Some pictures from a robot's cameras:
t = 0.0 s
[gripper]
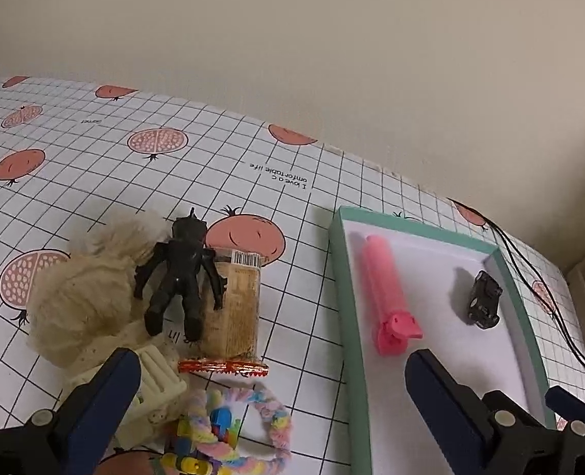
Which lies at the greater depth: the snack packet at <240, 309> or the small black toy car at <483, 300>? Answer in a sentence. Of the snack packet at <240, 309> and the small black toy car at <483, 300>, the one sitting further away is the small black toy car.
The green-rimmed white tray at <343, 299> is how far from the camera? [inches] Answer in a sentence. The depth of the green-rimmed white tray at <343, 299> is 9.5 inches.
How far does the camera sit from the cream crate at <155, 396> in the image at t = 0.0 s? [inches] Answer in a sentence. From the lens, the cream crate at <155, 396> in the image at t = 0.0 s is about 4.8 inches away.
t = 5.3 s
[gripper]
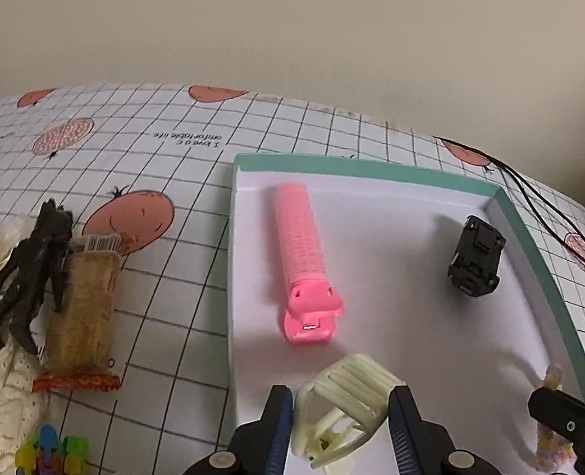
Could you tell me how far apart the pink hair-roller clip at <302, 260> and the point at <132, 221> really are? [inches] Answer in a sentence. The vector from the pink hair-roller clip at <302, 260> to the point at <132, 221> has a length of 5.2 inches.
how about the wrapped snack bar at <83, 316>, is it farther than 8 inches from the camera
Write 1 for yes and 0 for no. 0
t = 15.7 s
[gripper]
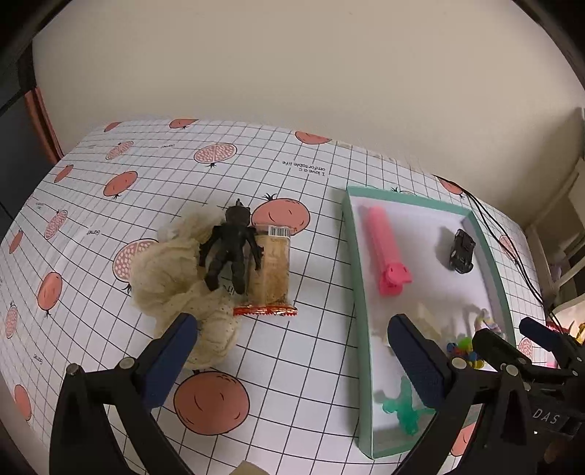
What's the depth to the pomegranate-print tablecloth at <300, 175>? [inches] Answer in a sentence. The depth of the pomegranate-print tablecloth at <300, 175> is 12.4 inches.
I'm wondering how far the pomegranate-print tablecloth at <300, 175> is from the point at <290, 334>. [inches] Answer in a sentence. The distance separating the point at <290, 334> and the pomegranate-print tablecloth at <300, 175> is roughly 8.7 inches.
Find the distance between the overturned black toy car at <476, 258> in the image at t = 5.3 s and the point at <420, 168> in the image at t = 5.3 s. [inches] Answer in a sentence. A straight line from the overturned black toy car at <476, 258> in the image at t = 5.3 s to the point at <420, 168> in the image at t = 5.3 s would be 3.6 inches long.
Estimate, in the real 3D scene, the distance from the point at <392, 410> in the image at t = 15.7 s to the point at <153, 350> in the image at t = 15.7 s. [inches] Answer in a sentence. The direct distance between the point at <392, 410> in the image at t = 15.7 s and the point at <153, 350> in the image at t = 15.7 s works out to 8.1 inches.
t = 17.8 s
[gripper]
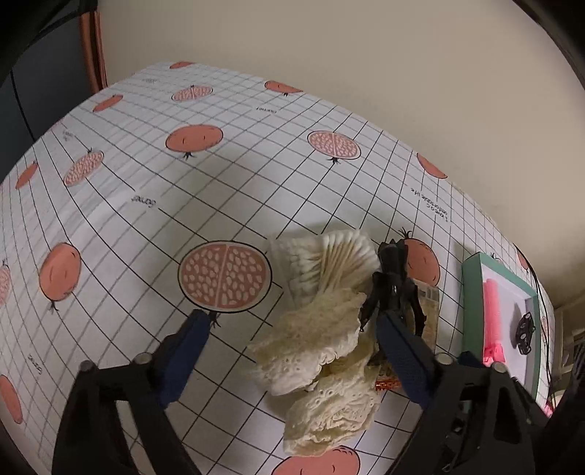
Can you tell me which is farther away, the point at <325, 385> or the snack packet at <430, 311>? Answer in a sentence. Of the pair the point at <325, 385> and the snack packet at <430, 311>, the one farther out is the snack packet at <430, 311>.
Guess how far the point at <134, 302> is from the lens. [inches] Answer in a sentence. The image puts the point at <134, 302> at a depth of 5.6 inches.
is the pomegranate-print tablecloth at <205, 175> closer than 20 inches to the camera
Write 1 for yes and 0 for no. 1
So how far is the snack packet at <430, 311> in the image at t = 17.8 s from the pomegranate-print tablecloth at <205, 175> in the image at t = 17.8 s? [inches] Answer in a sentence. The distance separating the snack packet at <430, 311> in the image at t = 17.8 s and the pomegranate-print tablecloth at <205, 175> in the image at t = 17.8 s is roughly 9.6 inches.
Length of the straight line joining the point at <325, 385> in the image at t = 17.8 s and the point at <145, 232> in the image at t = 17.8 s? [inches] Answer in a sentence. Between the point at <325, 385> in the image at t = 17.8 s and the point at <145, 232> in the image at t = 17.8 s, the distance is 7.2 inches.
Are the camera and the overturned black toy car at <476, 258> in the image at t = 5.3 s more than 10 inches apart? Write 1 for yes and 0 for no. 0
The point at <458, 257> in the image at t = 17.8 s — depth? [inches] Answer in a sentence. The point at <458, 257> in the image at t = 17.8 s appears at a camera distance of 8.9 inches.
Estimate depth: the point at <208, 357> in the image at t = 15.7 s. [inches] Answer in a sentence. Relative to the camera, the point at <208, 357> in the image at t = 15.7 s sits at a depth of 6.6 inches.
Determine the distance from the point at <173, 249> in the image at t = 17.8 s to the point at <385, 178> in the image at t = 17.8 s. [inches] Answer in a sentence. Between the point at <173, 249> in the image at t = 17.8 s and the point at <385, 178> in the image at t = 17.8 s, the distance is 9.9 inches.
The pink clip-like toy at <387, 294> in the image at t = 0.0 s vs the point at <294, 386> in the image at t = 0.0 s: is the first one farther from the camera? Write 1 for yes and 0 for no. 1
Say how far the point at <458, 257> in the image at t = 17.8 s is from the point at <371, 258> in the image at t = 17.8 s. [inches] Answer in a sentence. The real-world distance between the point at <458, 257> in the image at t = 17.8 s and the point at <371, 258> in the image at t = 17.8 s is approximately 6.5 inches.
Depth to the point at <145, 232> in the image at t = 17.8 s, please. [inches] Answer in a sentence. Measured from the camera, the point at <145, 232> in the image at t = 17.8 s is 6.6 inches away.
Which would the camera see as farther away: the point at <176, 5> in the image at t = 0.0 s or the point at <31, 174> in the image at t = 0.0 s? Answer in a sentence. In terms of distance to the camera, between the point at <176, 5> in the image at t = 0.0 s and the point at <31, 174> in the image at t = 0.0 s the larger belongs to the point at <176, 5> in the image at t = 0.0 s.
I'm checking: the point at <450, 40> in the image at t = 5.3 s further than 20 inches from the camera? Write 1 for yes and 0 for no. 0
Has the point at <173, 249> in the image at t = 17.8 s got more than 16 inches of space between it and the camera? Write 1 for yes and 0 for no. 0
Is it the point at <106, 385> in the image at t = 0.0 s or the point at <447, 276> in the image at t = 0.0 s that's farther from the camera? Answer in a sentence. Between the point at <106, 385> in the image at t = 0.0 s and the point at <447, 276> in the image at t = 0.0 s, the more distant from the lens is the point at <447, 276> in the image at t = 0.0 s.
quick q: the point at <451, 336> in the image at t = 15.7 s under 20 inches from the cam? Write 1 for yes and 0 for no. 1
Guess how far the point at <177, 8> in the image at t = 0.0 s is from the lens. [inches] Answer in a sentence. The point at <177, 8> in the image at t = 0.0 s sits 14.6 inches from the camera.
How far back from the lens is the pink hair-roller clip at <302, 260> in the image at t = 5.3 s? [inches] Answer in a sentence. The distance from the camera to the pink hair-roller clip at <302, 260> in the image at t = 5.3 s is 7.4 inches.
